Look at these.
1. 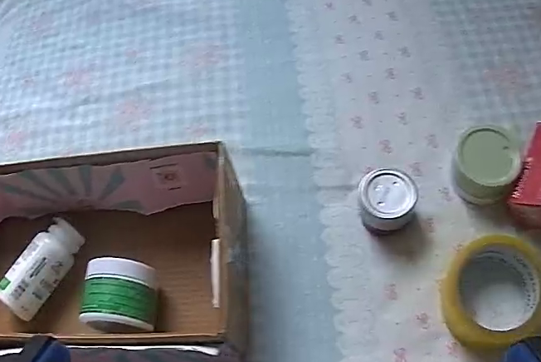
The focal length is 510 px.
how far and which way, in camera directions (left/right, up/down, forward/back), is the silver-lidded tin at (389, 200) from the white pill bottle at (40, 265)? right: 33.4 cm, up: 6.4 cm, back: 0.4 cm
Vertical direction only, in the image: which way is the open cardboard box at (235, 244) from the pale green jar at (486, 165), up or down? down
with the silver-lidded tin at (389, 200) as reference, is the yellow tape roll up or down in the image down
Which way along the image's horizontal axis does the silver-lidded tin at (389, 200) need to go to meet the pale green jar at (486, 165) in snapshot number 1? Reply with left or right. right
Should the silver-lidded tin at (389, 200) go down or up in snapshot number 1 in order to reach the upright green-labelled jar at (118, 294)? down
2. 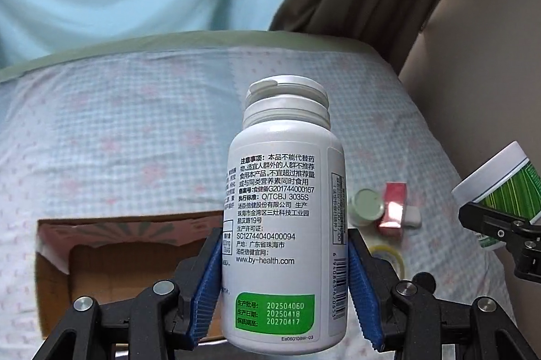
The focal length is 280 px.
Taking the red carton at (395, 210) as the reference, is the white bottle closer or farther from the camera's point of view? closer
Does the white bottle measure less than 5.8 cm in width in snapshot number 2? yes
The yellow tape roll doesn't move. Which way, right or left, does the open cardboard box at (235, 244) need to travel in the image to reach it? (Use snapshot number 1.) right
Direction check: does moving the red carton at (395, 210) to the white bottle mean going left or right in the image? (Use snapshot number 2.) left
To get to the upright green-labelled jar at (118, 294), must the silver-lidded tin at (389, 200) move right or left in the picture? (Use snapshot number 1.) left
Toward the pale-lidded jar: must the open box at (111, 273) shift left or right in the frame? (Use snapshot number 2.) right
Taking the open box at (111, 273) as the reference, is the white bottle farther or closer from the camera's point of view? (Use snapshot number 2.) closer
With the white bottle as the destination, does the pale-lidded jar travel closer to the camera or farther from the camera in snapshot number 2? closer
